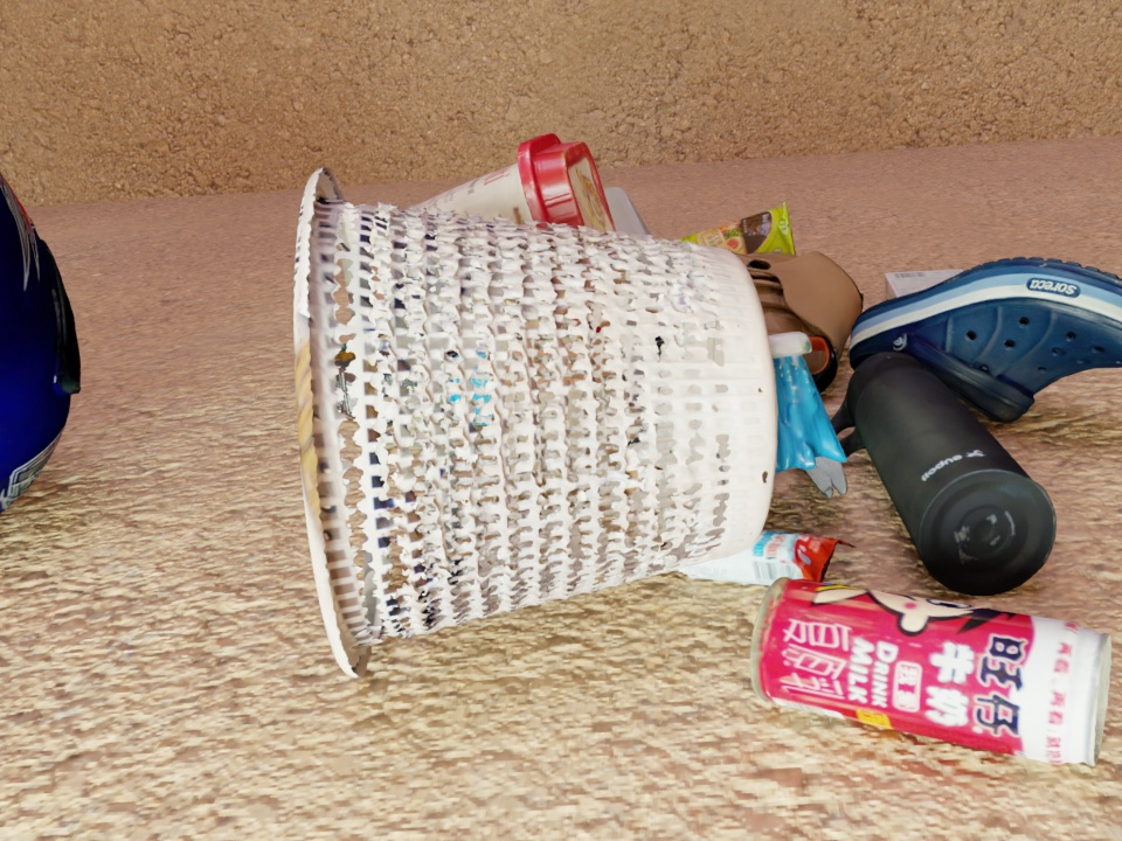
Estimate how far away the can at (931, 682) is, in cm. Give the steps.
Edge pixels: (753, 641), (1106, 701)
Actual size parallel to the image plane ≈ 14.2 cm
Size in pixels = √((1106 - 753)² + (701 - 641)²) = 358 px
Focal length ≈ 1070 px
Distance from the camera = focal length · actual size / size in pixels = 1070 · 14.2 / 358 = 42.4 cm
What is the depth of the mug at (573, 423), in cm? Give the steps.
Edge pixels: (587, 331), (587, 491)
Actual size parallel to the image plane ≈ 10.7 cm
Size in pixels = 491 - 331 = 160 px
Distance from the camera = focal length · actual size / size in pixels = 1070 · 10.7 / 160 = 71.6 cm
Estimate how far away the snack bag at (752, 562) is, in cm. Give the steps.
Edge pixels: (679, 569), (823, 578)
Actual size parallel to the image plane ≈ 7.5 cm
Size in pixels = √((823 - 679)² + (578 - 569)²) = 144 px
Distance from the camera = focal length · actual size / size in pixels = 1070 · 7.5 / 144 = 55.7 cm
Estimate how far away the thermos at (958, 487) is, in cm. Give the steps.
Edge pixels: (851, 377), (1033, 575)
Actual size parallel to the image plane ≈ 15.9 cm
Size in pixels = √((1033 - 851)² + (575 - 377)²) = 269 px
Distance from the camera = focal length · actual size / size in pixels = 1070 · 15.9 / 269 = 63.2 cm
